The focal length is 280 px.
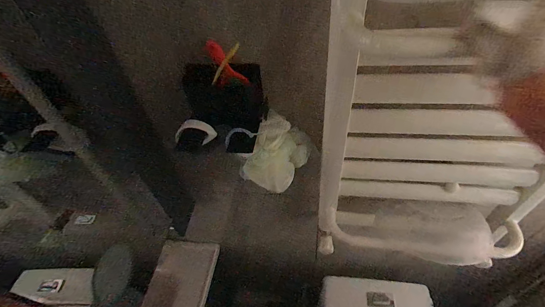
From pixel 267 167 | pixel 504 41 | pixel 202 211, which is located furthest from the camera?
pixel 202 211

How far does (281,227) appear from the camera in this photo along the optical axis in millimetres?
982

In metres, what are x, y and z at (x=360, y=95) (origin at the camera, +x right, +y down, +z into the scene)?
(0.204, -0.133, 0.636)

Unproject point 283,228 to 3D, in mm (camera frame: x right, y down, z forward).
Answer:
(40, 267, 987)

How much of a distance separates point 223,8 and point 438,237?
56.1 cm

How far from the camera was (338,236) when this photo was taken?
23.99 inches

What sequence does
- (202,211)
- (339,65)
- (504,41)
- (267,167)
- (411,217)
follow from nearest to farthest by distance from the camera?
(504,41) → (339,65) → (267,167) → (411,217) → (202,211)

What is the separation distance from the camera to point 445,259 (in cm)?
52.0

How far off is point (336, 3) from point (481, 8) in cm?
14.9

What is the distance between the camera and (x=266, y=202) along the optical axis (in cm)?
93.5

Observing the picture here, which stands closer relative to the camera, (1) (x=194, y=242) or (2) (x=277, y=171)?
(2) (x=277, y=171)

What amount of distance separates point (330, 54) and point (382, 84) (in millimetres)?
292

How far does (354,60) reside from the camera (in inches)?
14.73

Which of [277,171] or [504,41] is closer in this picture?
[504,41]

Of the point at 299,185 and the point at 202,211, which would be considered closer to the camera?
the point at 202,211

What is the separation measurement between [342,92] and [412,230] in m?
0.335

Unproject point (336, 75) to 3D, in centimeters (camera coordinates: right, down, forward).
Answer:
(9.3, -11.3, 40.1)

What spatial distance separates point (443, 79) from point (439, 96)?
3.7 centimetres

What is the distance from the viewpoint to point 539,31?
0.732 ft

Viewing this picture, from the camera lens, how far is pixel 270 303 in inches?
38.28

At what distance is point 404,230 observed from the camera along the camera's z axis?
1.851 ft

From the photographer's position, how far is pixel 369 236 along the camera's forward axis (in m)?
0.598

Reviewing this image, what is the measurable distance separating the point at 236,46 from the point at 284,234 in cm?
71.8
